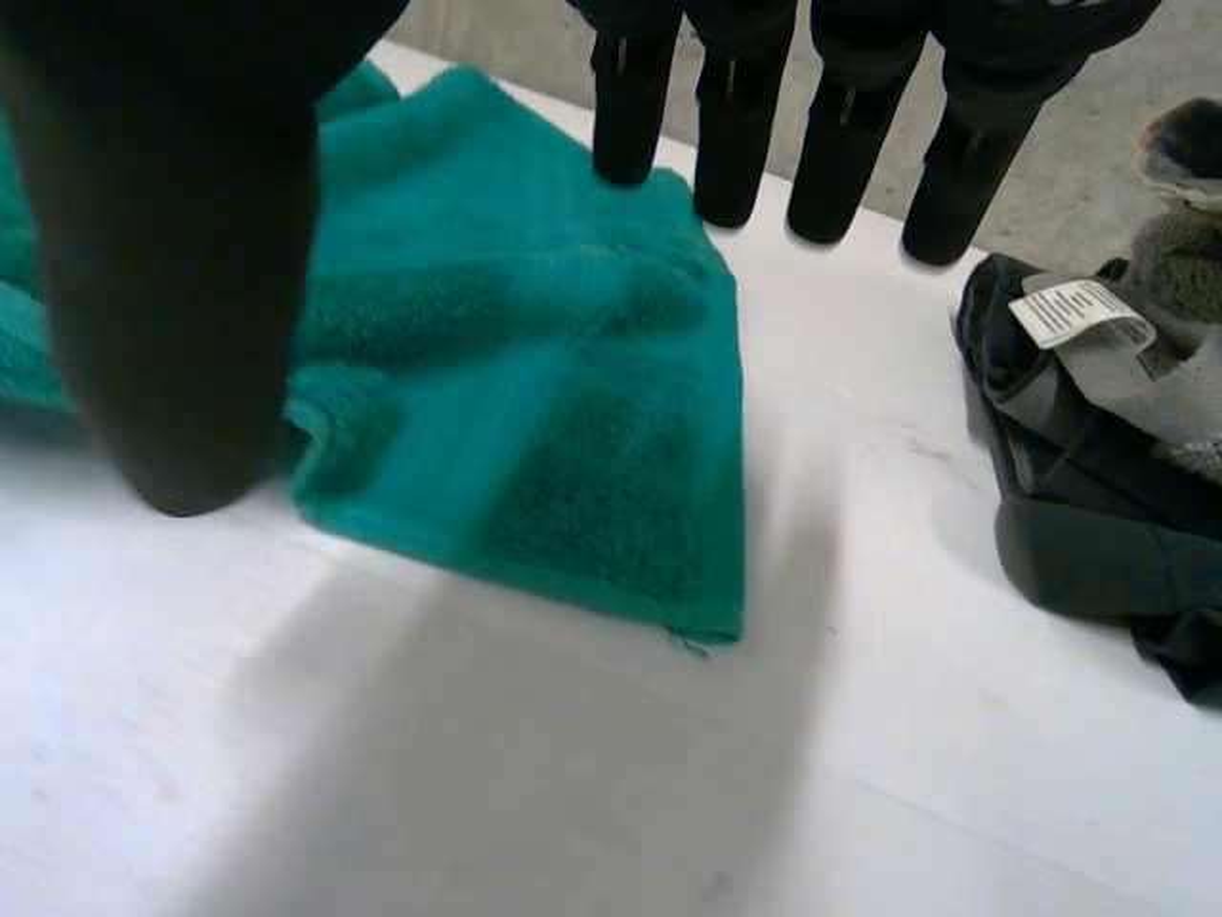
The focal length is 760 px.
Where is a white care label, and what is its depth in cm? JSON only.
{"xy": [1058, 314], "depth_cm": 26.4}
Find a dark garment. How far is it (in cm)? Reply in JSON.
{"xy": [1117, 530], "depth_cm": 21.3}
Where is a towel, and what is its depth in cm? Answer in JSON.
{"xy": [516, 383], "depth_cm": 23.1}
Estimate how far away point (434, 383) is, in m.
0.222
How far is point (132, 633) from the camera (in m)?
0.142
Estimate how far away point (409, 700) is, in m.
0.146
